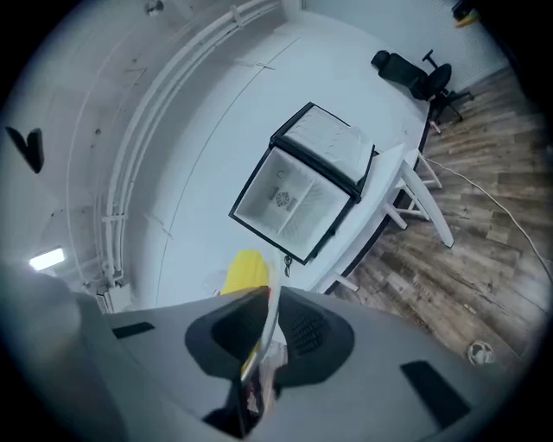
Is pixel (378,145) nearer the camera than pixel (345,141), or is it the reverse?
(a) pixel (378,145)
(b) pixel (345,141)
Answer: b
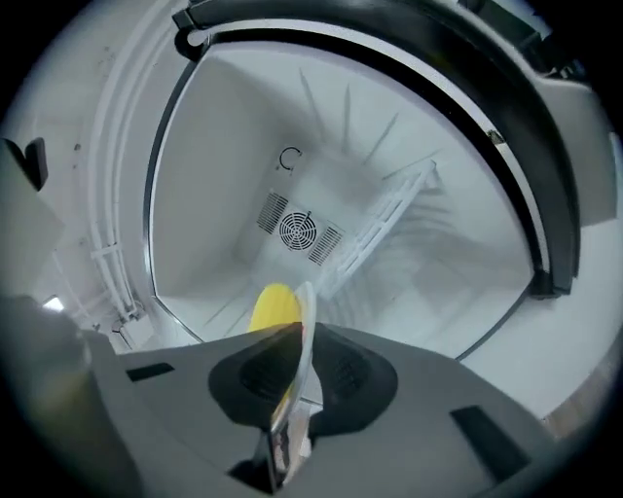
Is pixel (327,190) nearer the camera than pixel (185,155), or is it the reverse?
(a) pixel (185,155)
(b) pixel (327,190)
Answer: a
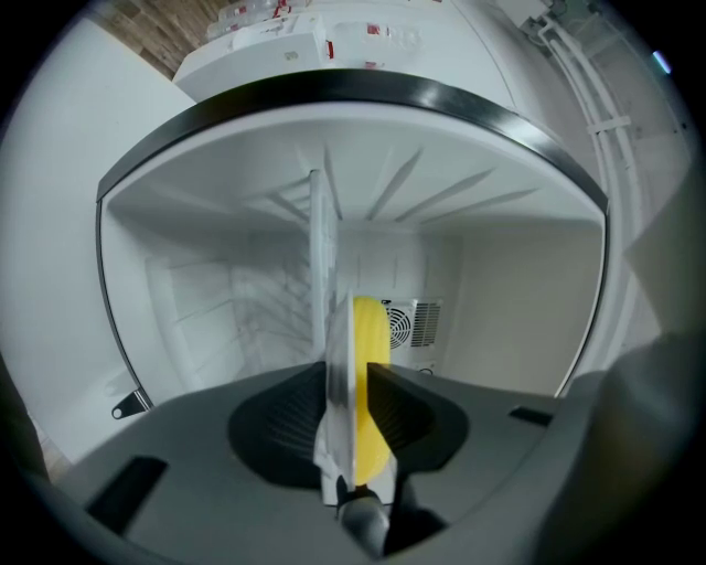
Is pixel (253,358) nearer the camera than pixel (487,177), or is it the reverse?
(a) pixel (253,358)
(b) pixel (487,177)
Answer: b
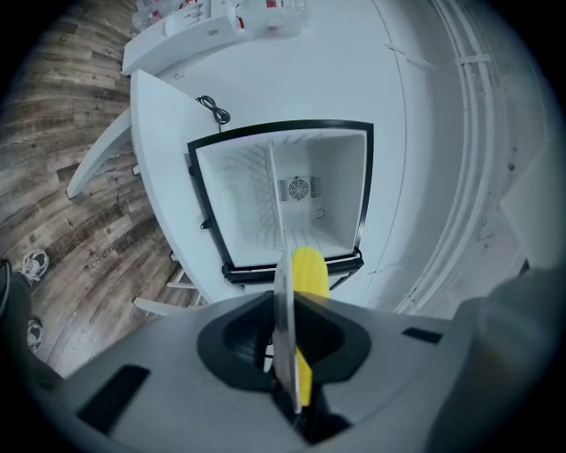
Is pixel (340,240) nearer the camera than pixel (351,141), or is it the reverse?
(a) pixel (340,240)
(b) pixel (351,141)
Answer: b
